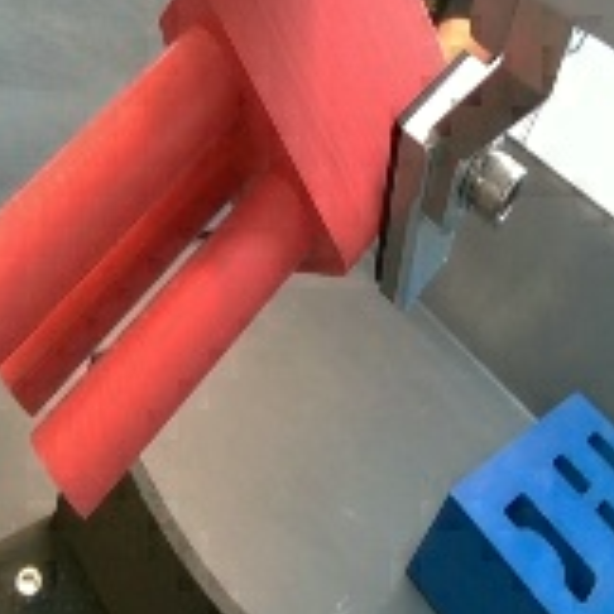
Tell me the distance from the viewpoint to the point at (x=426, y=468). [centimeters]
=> 41.9
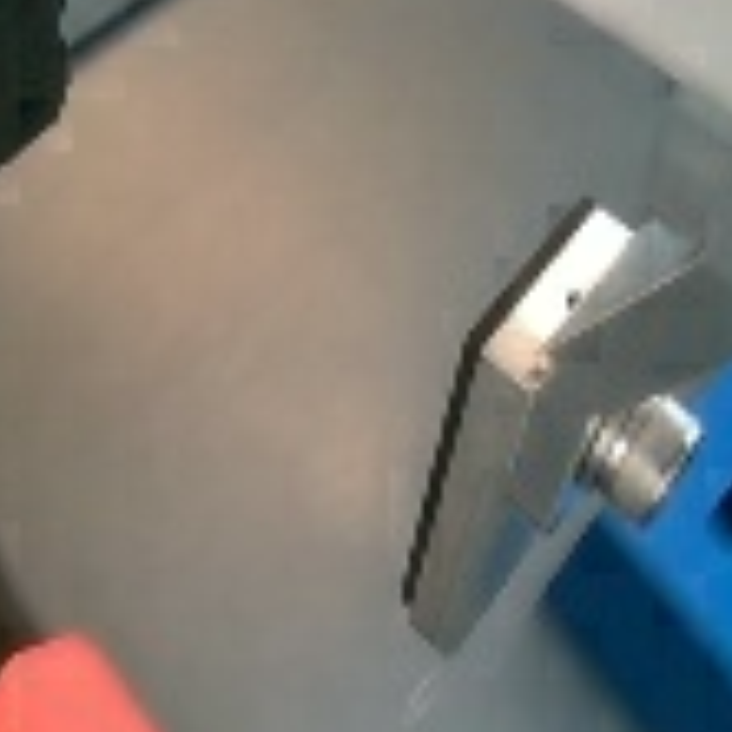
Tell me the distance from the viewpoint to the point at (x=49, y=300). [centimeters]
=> 38.0
